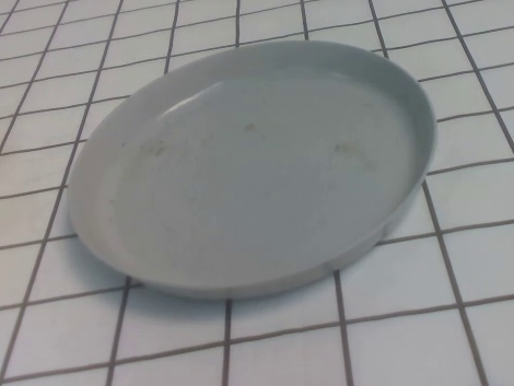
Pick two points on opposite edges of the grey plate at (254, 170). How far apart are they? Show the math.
Real size ~ 19.3 cm
Opposite edges: (70, 210), (435, 132)
Size in the image = sqrt((435 - 70)**2 + (210 - 132)**2) = 373 px
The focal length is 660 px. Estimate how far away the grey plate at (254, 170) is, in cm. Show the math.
Depth = focal length * real size / size in the image = 660 * 19.3 / 373 = 34.2 cm
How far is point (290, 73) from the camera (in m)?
0.433
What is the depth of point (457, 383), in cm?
25.4
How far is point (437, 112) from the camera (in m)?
0.386
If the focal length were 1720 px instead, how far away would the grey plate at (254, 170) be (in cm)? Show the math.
Depth = focal length * real size / size in the image = 1720 * 19.3 / 373 = 89.0 cm
